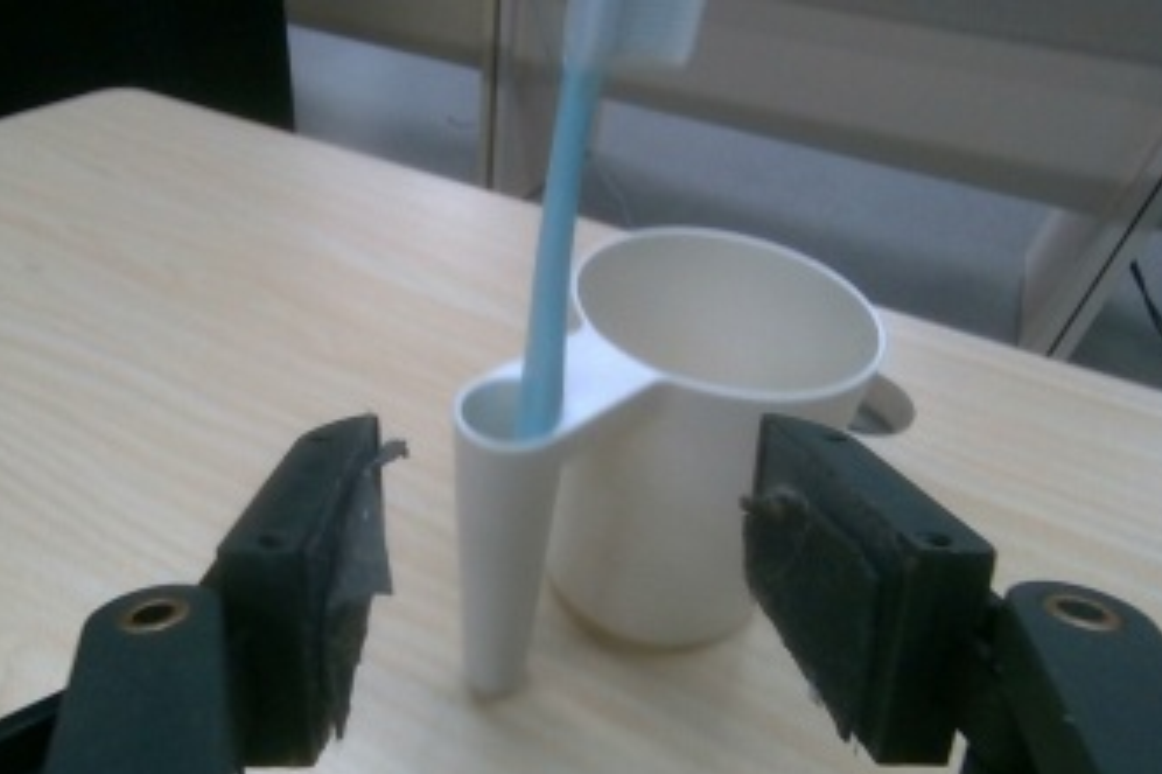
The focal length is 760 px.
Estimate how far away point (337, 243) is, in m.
0.39
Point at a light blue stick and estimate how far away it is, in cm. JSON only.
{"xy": [540, 411], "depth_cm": 14.6}
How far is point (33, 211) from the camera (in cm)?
39.9
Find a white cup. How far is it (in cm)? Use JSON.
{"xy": [729, 334], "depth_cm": 21.9}
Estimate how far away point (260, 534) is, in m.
0.07
